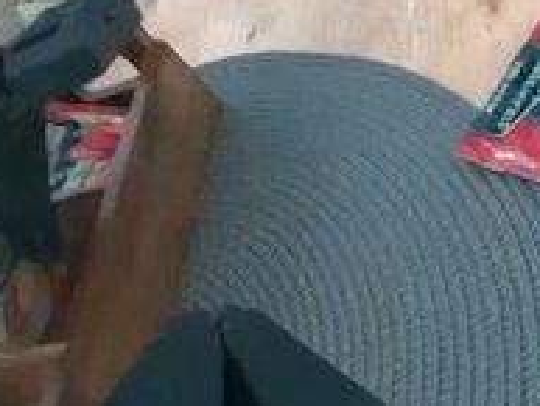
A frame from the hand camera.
Range to the spot at pixel column 367, row 351 (metres)?
0.332 metres
From the viewpoint of this shot, is the spot at pixel column 474, row 99 under 0.2 metres away? True or false?
false
the spot at pixel column 230, row 23 or the spot at pixel column 468, row 261 nearer to camera
the spot at pixel column 468, row 261
If I'm looking through this camera, how far away is the spot at pixel column 437, row 35 (metres)?
0.397 metres
